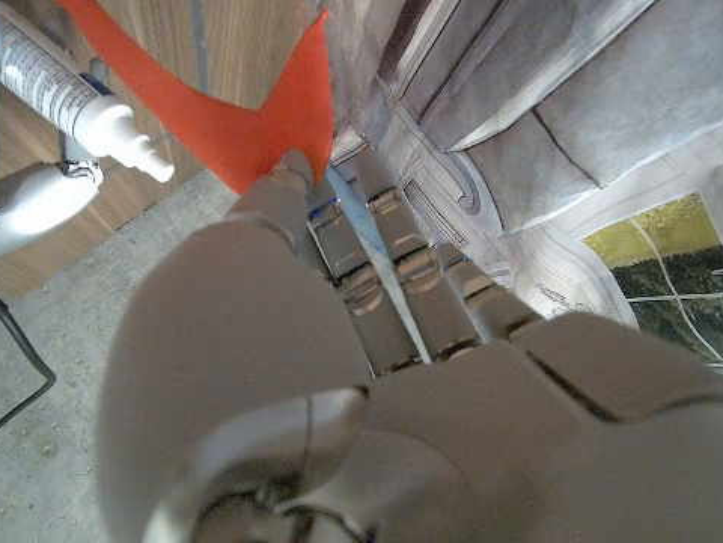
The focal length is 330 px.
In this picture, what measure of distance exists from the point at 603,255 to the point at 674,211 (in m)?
0.117

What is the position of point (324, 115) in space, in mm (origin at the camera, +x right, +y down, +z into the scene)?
(-16, -59, 139)

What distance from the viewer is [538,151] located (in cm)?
50.2

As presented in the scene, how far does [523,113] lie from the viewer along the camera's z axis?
1.607 feet

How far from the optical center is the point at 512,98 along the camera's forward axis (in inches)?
19.26

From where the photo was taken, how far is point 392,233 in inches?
5.09

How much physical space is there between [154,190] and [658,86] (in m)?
0.858

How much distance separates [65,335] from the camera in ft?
2.236

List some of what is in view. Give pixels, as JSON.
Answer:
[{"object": "painted window", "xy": [692, 227]}]

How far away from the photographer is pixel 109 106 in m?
0.224

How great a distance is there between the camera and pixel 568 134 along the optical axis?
45.8 cm

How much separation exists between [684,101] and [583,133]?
0.297 feet

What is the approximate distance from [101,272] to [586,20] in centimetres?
92.9

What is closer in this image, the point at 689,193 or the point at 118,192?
the point at 689,193

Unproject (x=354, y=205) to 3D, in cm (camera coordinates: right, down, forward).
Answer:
(-2.1, -16.5, 92.7)

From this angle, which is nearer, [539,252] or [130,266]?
[539,252]

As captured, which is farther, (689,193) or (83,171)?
(689,193)

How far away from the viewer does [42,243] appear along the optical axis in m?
0.576
